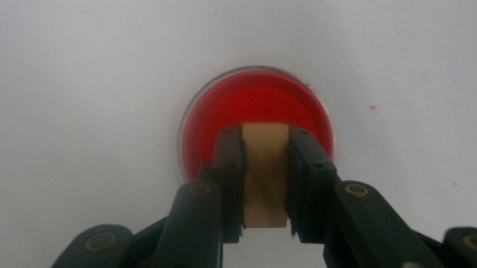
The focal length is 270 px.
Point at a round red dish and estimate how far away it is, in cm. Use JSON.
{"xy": [254, 94], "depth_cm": 13.6}
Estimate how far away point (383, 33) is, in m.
0.154
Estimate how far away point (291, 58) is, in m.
0.148
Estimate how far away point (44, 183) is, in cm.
13.7
